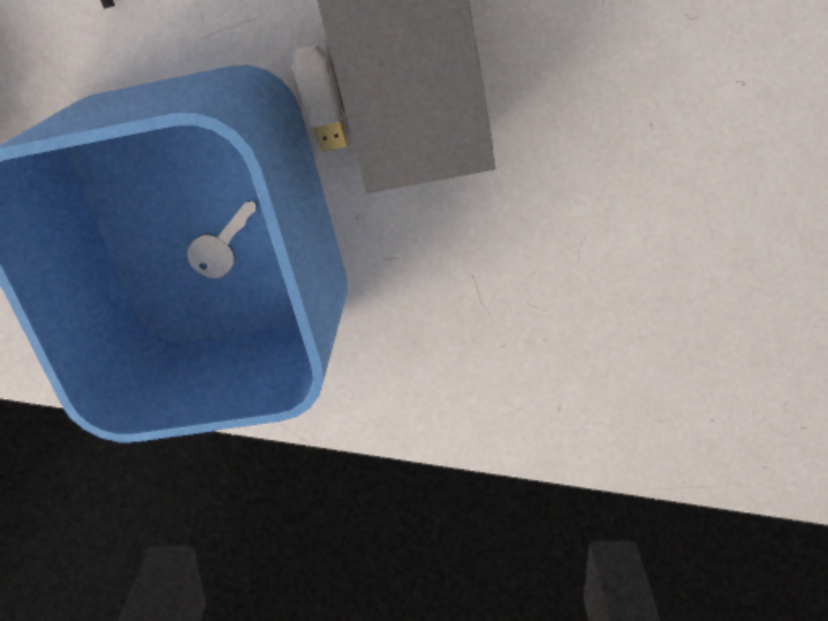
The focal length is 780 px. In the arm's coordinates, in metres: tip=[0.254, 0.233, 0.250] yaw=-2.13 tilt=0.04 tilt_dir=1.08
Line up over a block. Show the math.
Block: pixel (409, 89)
Going straight down, the gripper lands at: (430, 182)
Error right in the image ≈ -0.004 m
Error up in the image ≈ 0.056 m
Image right, in the arm's axes = (cos(yaw), sin(yaw)) = (cos(-2.13), sin(-2.13)) = (-0.531, -0.848)
Image up, in the arm's axes = (-sin(yaw), cos(yaw)) = (0.848, -0.531)
Move = error right * image right + error up * image up = -0.004 * (-0.531, -0.848) + 0.056 * (0.848, -0.531) = (0.050, -0.026) m
Goal = tip + move = (0.254, 0.233) + (0.050, -0.026) = (0.304, 0.207) m
Length of the move = sqrt(0.050^2 + (-0.026)^2) = 0.056 m
Lined up already (within 0.02 m)? 0.056 >= 0.02, so no
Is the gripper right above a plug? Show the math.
Plug: pixel (319, 96)
Going straight down, the gripper lands at: (430, 182)
Error right in the image ≈ -0.046 m
Error up in the image ≈ 0.044 m
Image right, in the arm's axes = (cos(yaw), sin(yaw)) = (cos(-2.13), sin(-2.13)) = (-0.531, -0.848)
Image up, in the arm's axes = (-sin(yaw), cos(yaw)) = (0.848, -0.531)
Move = error right * image right + error up * image up = -0.046 * (-0.531, -0.848) + 0.044 * (0.848, -0.531) = (0.062, 0.016) m
Goal = tip + move = (0.254, 0.233) + (0.062, 0.016) = (0.316, 0.249) m
Length of the move = sqrt(0.062^2 + 0.016^2) = 0.064 m
Lined up (within 0.02 m)? 0.064 >= 0.02, so no
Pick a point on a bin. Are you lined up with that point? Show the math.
Bin: pixel (133, 267)
Going straight down, the gripper lands at: (430, 182)
Error right in the image ≈ -0.148 m
Error up in the image ≈ -0.040 m
Image right, in the arm's axes = (cos(yaw), sin(yaw)) = (cos(-2.13), sin(-2.13)) = (-0.531, -0.848)
Image up, in the arm's axes = (-sin(yaw), cos(yaw)) = (0.848, -0.531)
Move = error right * image right + error up * image up = -0.148 * (-0.531, -0.848) + (-0.040) * (0.848, -0.531) = (0.045, 0.147) m
Goal = tip + move = (0.254, 0.233) + (0.045, 0.147) = (0.299, 0.380) m
Length of the move = sqrt(0.045^2 + 0.147^2) = 0.154 m
Lined up (within 0.02 m)? 0.154 >= 0.02, so no
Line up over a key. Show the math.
Key: pixel (219, 246)
Going straight down, the gripper lands at: (430, 182)
Error right in the image ≈ -0.103 m
Error up in the image ≈ -0.028 m
Image right, in the arm's axes = (cos(yaw), sin(yaw)) = (cos(-2.13), sin(-2.13)) = (-0.531, -0.848)
Image up, in the arm's axes = (-sin(yaw), cos(yaw)) = (0.848, -0.531)
Move = error right * image right + error up * image up = -0.103 * (-0.531, -0.848) + (-0.028) * (0.848, -0.531) = (0.031, 0.102) m
Goal = tip + move = (0.254, 0.233) + (0.031, 0.102) = (0.285, 0.335) m
Length of the move = sqrt(0.031^2 + 0.102^2) = 0.107 m
Lined up already (within 0.02 m)? 0.107 >= 0.02, so no
